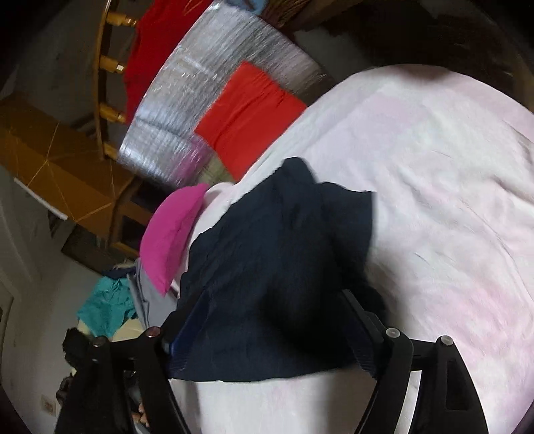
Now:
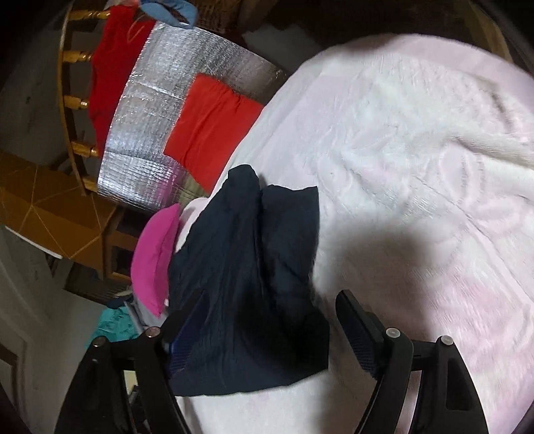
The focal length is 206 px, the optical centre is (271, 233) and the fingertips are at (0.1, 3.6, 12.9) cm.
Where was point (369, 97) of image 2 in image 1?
[427, 124]
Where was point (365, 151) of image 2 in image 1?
[423, 171]
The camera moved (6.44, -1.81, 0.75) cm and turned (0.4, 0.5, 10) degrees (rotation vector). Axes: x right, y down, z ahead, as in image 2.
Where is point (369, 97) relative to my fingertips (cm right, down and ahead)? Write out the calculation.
Match in image 1: (427, 124)
Lens distortion: too large to triangulate
Estimated depth ≈ 18.6 cm
Right of the camera ≈ 11.8 cm
Down from the camera ≈ -16.4 cm
Offset = (right, down, depth) - fingertips = (11.8, -16.4, 18.6) - (0.1, 3.6, 12.9) = (11.7, -20.0, 5.7) cm
Between the fingers? no
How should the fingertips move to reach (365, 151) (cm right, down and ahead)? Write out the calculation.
Match in image 1: (423, 171)
Lens distortion: too large to triangulate
Estimated depth ≈ 17.7 cm
Right of the camera ≈ 9.4 cm
Down from the camera ≈ -8.2 cm
Offset = (right, down, depth) - fingertips = (9.4, -8.2, 17.7) - (0.1, 3.6, 12.9) = (9.3, -11.8, 4.8) cm
Between the fingers? no
